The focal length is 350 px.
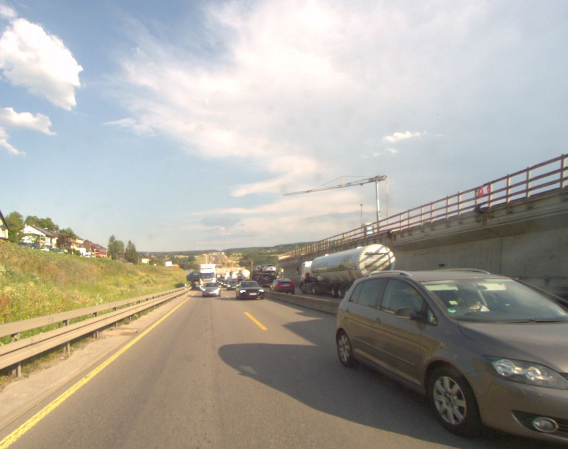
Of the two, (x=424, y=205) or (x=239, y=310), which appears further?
(x=424, y=205)

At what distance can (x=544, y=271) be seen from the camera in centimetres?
2016

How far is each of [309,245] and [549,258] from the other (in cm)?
3754

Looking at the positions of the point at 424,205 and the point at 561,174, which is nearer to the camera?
the point at 561,174

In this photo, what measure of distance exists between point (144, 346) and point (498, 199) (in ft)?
66.4

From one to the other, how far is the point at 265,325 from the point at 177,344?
4.14 meters

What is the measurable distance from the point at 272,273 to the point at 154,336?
47.7 m

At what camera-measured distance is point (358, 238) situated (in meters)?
38.7

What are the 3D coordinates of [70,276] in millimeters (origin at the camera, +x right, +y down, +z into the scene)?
(-23524, 5428, 34057)

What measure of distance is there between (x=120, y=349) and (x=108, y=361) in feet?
3.59

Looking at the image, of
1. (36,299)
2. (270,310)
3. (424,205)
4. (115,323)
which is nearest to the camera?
(115,323)

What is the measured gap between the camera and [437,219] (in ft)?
88.2

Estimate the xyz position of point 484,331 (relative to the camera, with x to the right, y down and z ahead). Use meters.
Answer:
(2.28, 1.31, 4.58)

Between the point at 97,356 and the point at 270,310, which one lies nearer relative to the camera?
the point at 97,356

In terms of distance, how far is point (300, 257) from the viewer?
201ft

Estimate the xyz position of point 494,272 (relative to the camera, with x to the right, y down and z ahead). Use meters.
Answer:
(11.60, 3.04, 23.03)

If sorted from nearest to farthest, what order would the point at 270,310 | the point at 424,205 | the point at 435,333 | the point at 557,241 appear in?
the point at 435,333, the point at 270,310, the point at 557,241, the point at 424,205

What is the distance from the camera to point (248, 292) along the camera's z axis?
86.0ft

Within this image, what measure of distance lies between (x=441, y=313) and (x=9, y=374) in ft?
21.0

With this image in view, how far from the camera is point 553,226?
19.6m

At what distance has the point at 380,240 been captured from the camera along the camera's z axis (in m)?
34.1

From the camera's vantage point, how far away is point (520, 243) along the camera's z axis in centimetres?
2163

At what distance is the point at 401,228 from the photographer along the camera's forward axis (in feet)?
100
